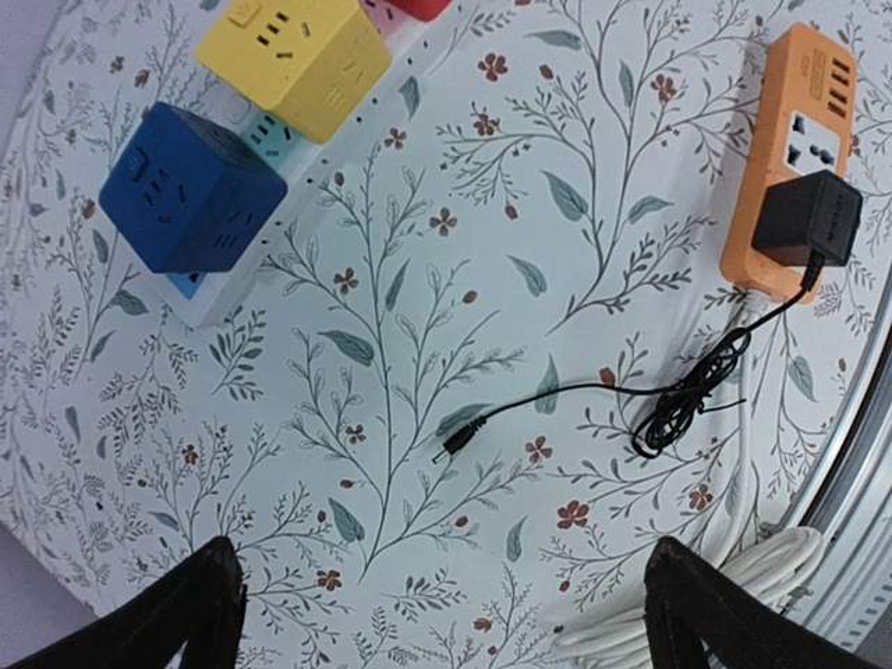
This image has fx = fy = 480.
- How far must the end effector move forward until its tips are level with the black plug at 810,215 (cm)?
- roughly 9.1cm
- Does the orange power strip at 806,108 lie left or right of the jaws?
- right
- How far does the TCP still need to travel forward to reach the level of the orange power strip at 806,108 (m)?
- roughly 0.151m
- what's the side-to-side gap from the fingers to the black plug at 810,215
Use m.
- right 0.146m
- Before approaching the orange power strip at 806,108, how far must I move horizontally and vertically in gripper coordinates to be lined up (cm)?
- right 19.1cm / up 11.5cm
